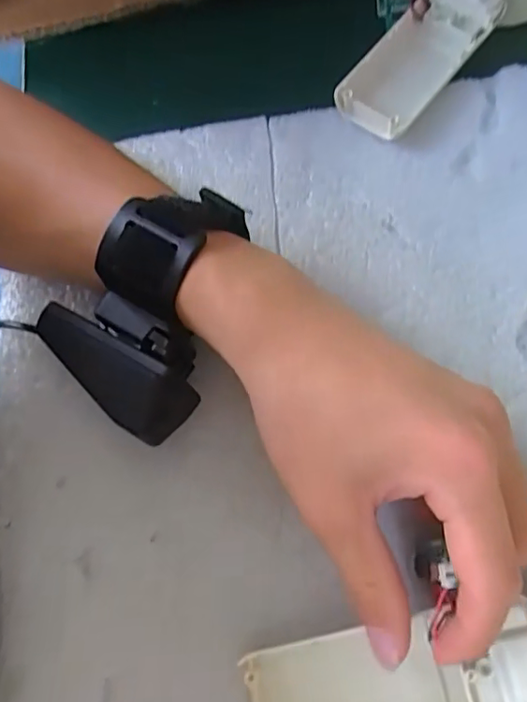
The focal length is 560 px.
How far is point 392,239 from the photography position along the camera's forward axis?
0.869 ft

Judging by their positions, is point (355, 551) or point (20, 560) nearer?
point (355, 551)

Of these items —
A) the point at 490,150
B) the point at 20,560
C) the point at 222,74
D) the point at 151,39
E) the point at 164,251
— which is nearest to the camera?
the point at 164,251

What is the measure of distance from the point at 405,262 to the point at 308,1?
7.90 inches

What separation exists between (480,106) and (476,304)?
0.11m

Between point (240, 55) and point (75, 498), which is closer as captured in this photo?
point (75, 498)

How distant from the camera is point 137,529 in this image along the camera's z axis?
0.24 meters

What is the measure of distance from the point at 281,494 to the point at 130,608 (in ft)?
0.23

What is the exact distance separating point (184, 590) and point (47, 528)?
63 millimetres

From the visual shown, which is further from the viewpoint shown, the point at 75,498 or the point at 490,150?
the point at 490,150

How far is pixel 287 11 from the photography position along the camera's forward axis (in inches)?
13.64

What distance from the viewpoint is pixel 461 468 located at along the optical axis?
0.524ft

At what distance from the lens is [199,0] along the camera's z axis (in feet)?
1.07

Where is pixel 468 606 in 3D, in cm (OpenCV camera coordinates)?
(6.3, 7.8, 17.1)

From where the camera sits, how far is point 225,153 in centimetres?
29.4

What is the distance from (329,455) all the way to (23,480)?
0.14 meters

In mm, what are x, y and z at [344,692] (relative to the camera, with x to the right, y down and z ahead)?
(29, 119, 201)

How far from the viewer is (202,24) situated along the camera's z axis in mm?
347

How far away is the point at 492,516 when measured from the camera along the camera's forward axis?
160 millimetres

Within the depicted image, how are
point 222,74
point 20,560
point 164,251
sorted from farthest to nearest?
point 222,74, point 20,560, point 164,251

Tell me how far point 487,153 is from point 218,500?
210 mm

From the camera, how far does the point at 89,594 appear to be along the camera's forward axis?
228 millimetres

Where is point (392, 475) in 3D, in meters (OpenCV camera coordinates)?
(0.040, 0.038, 0.172)
